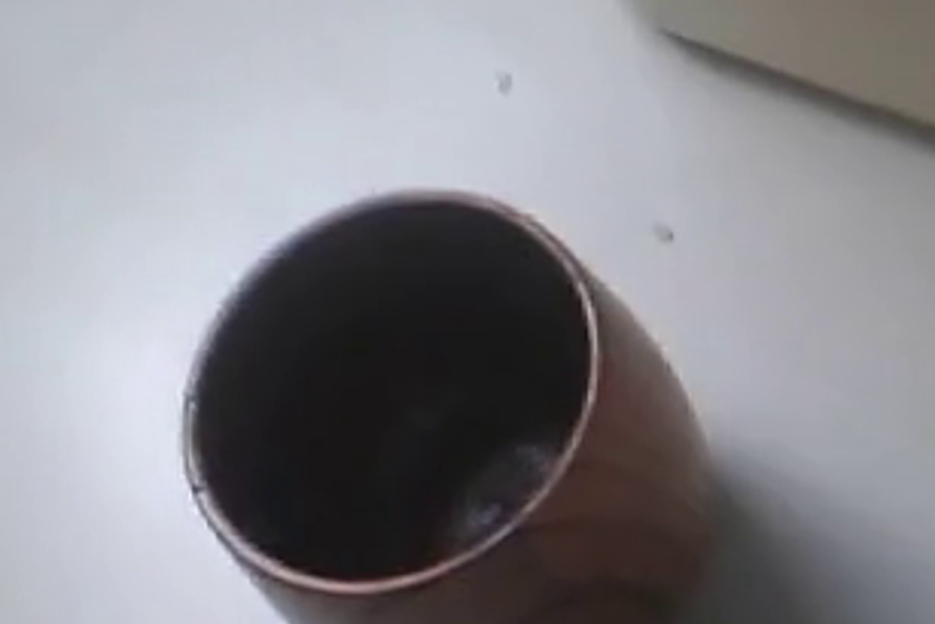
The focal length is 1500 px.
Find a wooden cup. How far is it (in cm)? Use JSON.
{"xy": [446, 448], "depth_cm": 28.2}
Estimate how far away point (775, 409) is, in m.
0.274
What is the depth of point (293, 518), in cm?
25.4
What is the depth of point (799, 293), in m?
0.281
